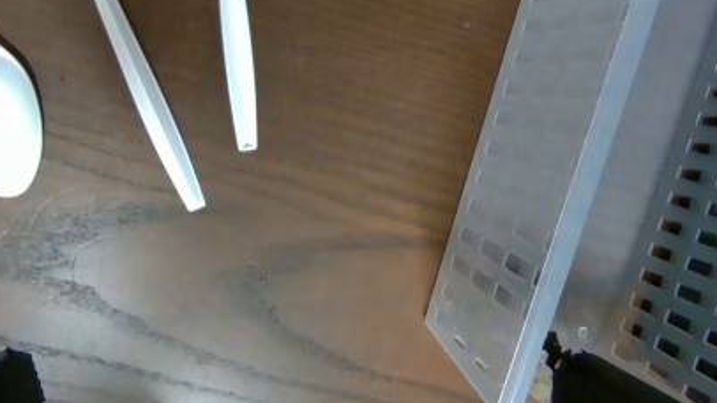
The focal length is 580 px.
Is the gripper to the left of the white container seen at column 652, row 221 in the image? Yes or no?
Yes.
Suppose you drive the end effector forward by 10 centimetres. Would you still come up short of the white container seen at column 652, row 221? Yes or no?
Yes.
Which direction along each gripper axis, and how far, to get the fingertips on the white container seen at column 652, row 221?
18.5 centimetres to the right / 7.5 centimetres down / 18.0 centimetres forward.
